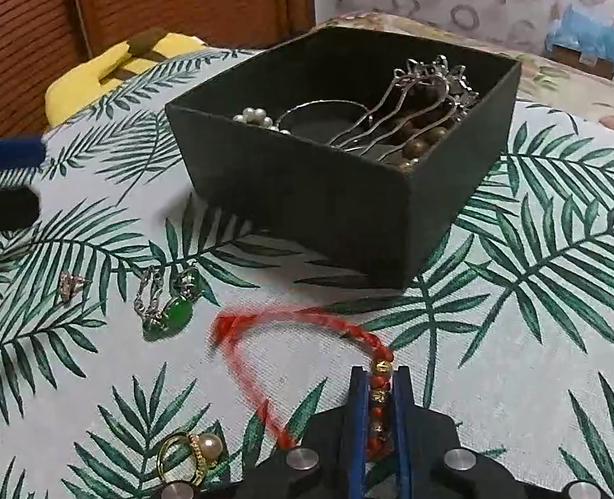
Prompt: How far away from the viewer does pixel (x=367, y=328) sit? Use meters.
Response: 0.142

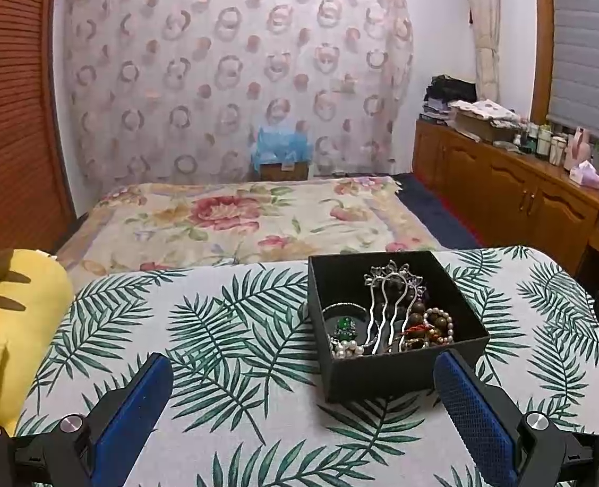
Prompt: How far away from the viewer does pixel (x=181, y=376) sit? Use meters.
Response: 0.248

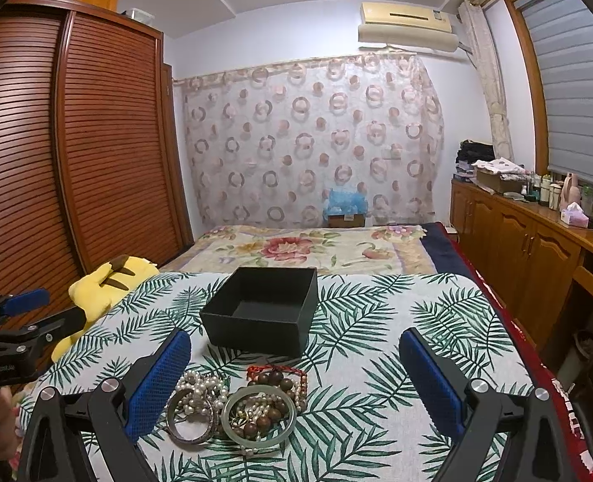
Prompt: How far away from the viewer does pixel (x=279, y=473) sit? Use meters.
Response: 0.149

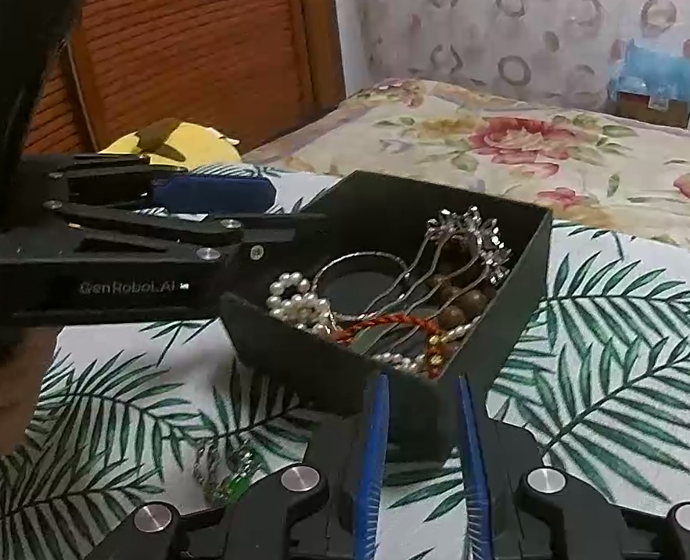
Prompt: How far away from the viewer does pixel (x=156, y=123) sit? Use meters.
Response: 0.759

